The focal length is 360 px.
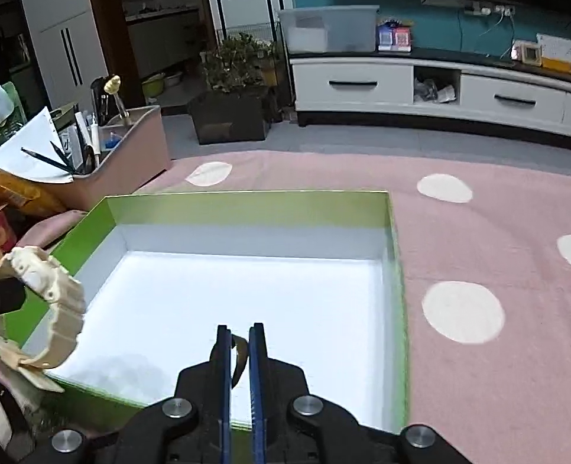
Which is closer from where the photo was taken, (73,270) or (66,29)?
(73,270)

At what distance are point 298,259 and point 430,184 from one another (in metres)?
0.214

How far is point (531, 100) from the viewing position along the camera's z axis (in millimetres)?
1410

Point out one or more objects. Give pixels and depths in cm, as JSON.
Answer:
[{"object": "pink dotted cloth", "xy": [543, 362], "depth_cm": 21.7}, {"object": "watch", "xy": [67, 315], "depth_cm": 14.4}]

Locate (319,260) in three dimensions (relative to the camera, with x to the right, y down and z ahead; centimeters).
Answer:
(3.2, 2.7, 33.6)

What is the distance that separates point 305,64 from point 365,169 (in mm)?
1387

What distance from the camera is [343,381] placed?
9.15 inches

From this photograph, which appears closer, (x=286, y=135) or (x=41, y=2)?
(x=286, y=135)

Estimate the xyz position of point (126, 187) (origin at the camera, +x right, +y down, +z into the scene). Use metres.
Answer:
(-0.225, -0.065, 0.483)

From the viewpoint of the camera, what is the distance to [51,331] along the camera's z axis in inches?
5.43

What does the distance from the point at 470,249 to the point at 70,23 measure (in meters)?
2.935

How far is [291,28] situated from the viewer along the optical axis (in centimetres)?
158.0

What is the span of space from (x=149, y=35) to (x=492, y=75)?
2743mm

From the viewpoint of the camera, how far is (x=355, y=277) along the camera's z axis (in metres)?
0.314

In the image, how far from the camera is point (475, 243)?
0.337 m

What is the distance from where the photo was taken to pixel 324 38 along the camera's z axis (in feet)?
5.199

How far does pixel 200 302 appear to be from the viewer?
0.308 metres

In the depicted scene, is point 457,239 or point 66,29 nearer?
point 457,239
